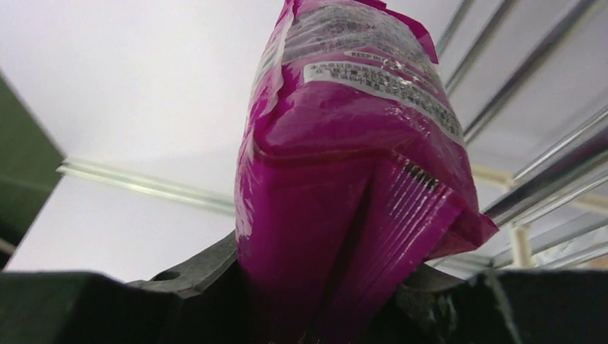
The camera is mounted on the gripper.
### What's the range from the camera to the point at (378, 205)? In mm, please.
66 millimeters

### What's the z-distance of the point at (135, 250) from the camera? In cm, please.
64.4 centimeters

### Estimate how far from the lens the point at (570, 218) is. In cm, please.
49.8 centimeters

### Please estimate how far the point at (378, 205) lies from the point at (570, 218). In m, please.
0.593 meters

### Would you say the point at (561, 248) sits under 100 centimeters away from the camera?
yes

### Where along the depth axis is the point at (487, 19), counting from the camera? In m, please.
0.284 meters

